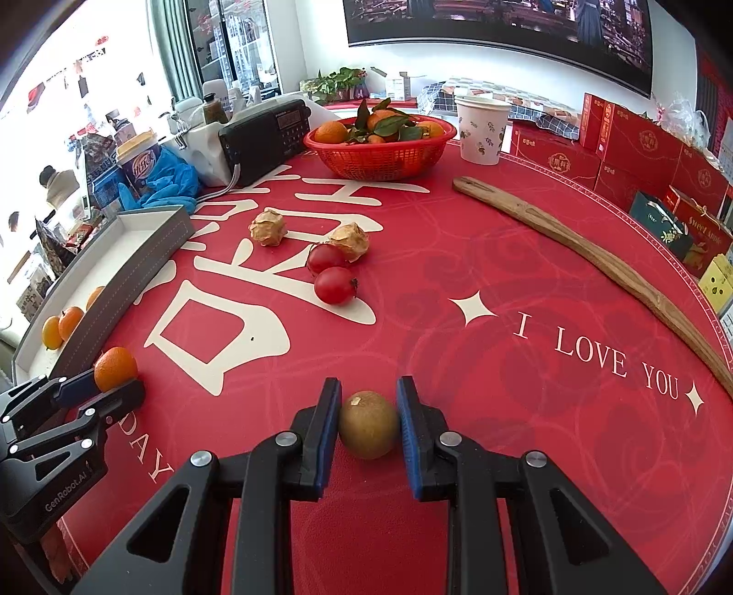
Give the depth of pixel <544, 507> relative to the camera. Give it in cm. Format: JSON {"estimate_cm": 5}
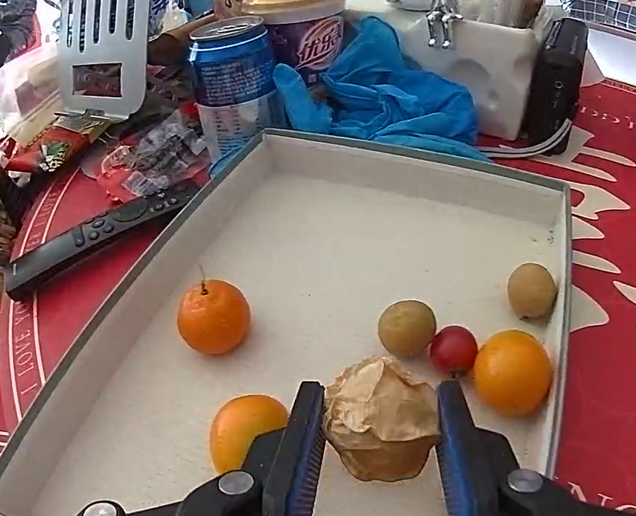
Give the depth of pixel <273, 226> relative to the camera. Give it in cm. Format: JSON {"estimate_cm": 29}
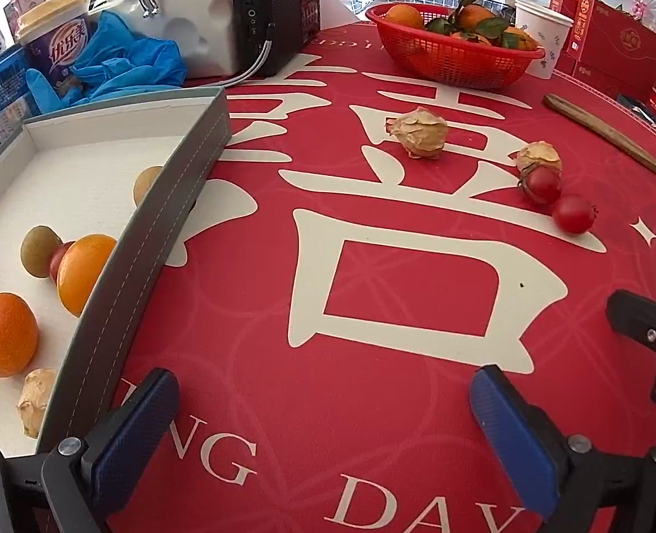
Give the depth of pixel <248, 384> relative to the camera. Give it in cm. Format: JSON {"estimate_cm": 11}
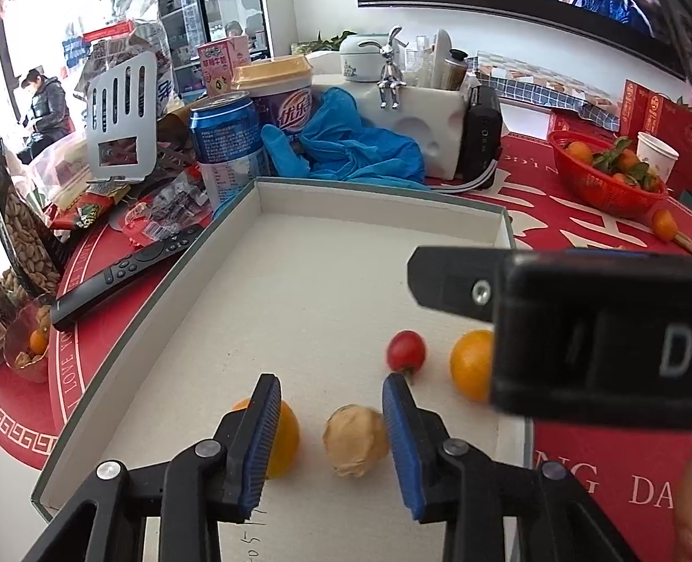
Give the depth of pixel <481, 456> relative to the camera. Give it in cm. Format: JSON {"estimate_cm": 7}
